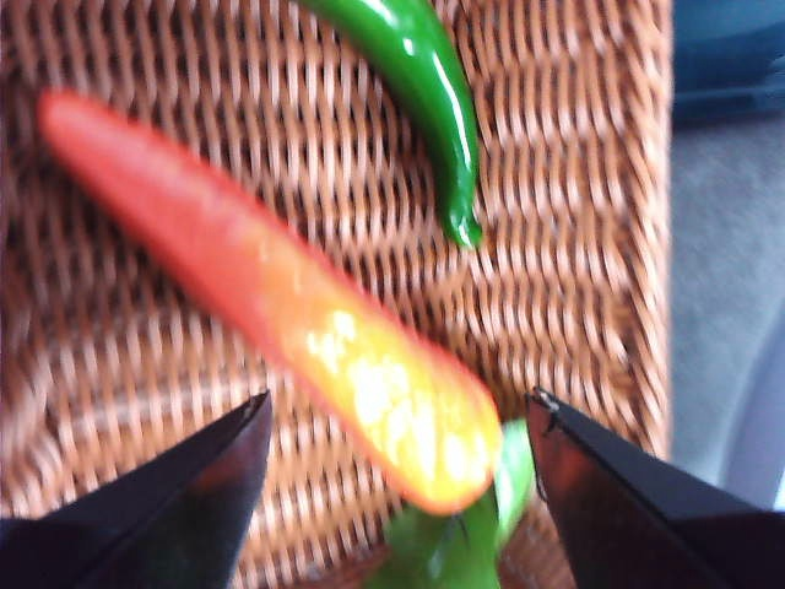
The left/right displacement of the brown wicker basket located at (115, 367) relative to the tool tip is 7 centimeters to the left.
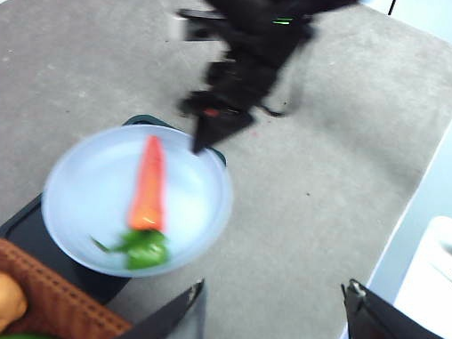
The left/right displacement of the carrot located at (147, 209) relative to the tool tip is 16 centimeters to the left.
